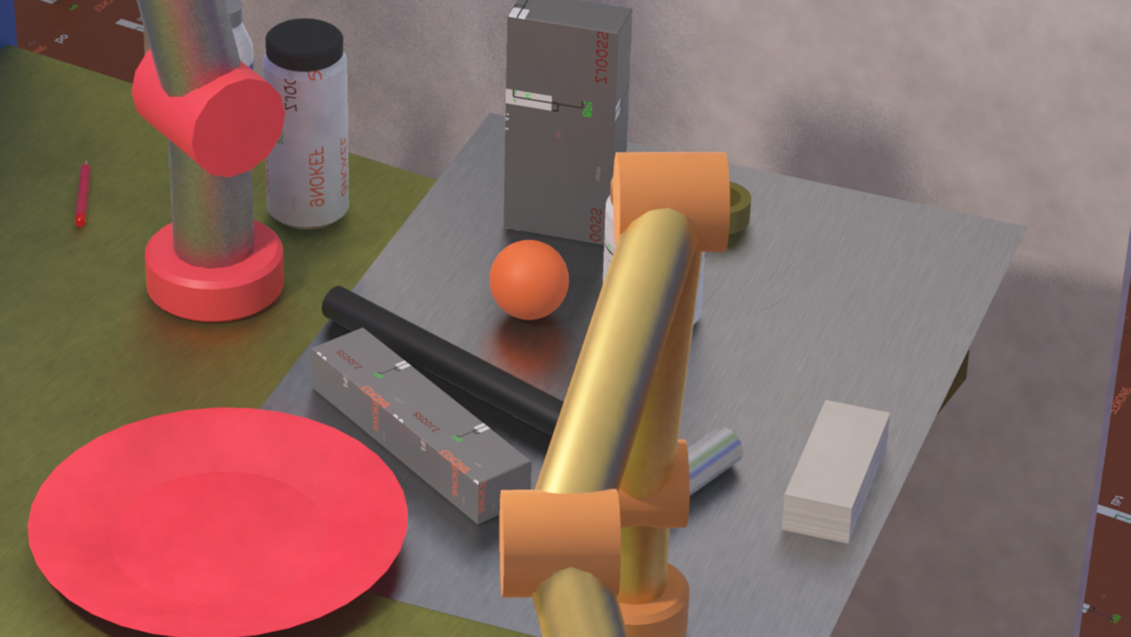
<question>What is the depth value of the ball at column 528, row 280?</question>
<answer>About 2.35 m from the camera.</answer>
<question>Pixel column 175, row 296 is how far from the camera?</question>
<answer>Close to 2.37 m.</answer>
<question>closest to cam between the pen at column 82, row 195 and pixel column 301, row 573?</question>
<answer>Pixel column 301, row 573 is nearer.</answer>
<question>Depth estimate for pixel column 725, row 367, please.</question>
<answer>Looks like 2.35 m.</answer>
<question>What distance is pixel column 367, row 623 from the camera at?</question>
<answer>Looks like 2.10 m.</answer>
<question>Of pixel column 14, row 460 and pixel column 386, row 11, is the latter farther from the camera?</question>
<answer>Yes.</answer>
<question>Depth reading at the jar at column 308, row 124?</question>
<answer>2.43 m from the camera.</answer>
